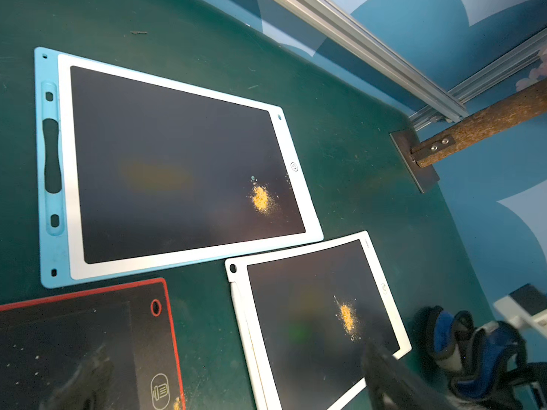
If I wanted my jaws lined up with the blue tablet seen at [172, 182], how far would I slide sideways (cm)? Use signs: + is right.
-5.8

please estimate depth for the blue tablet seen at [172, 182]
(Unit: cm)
22.6

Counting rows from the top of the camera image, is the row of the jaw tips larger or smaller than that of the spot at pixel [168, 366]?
smaller

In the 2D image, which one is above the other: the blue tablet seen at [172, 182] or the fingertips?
the blue tablet seen at [172, 182]

